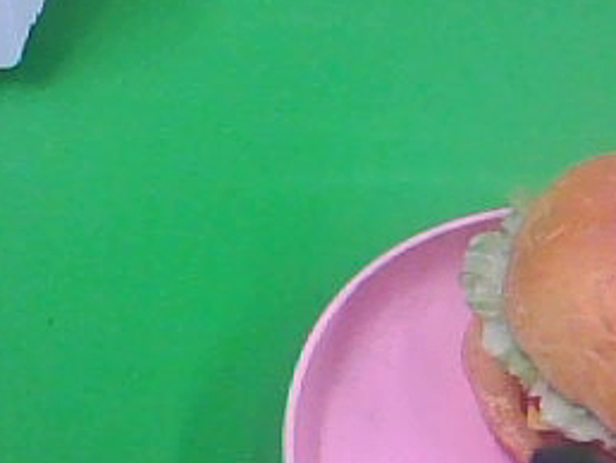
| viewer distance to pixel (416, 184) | 49.4 centimetres |
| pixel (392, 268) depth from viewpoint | 42.9 centimetres |
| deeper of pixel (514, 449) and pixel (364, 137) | Pixel (364, 137) |
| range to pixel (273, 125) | 51.5 centimetres |
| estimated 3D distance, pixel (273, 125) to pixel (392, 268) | 11.3 centimetres |
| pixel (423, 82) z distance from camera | 53.4 centimetres |
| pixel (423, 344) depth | 43.5 centimetres |
